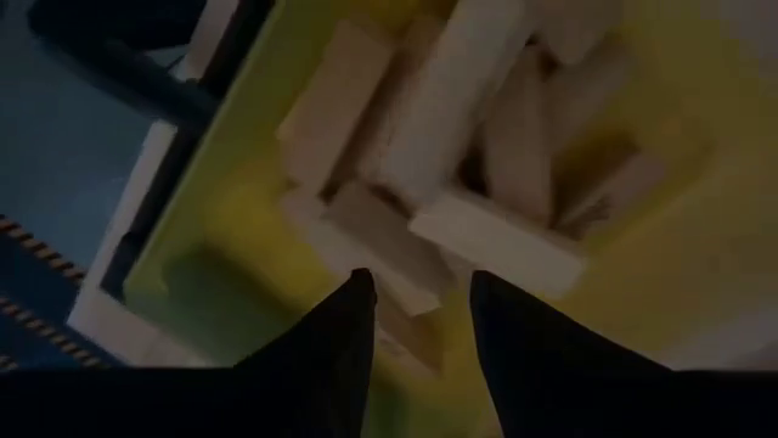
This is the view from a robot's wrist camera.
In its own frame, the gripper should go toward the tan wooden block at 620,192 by eighty-five millimetres right and eleven millimetres up.
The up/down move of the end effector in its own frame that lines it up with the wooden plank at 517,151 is twenty-eight millimetres up.
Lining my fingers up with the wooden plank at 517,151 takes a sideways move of forty millimetres right.
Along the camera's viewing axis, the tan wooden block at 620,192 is one hundred sixty-three millimetres out.
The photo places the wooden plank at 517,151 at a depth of one hundred fifty-nine millimetres.
